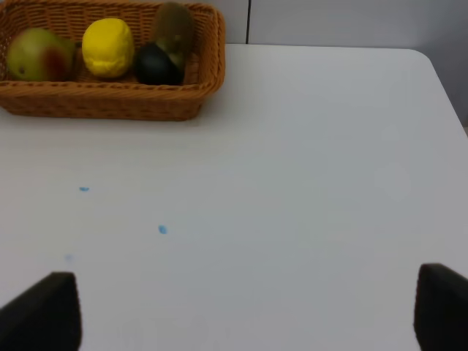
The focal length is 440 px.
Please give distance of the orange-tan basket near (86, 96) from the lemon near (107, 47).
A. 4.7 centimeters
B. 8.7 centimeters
B.
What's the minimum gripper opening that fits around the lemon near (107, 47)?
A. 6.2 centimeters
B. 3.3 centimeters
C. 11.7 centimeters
A.
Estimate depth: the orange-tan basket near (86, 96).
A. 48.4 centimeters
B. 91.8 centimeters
A.
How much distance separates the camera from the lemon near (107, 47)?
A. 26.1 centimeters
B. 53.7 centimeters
B.
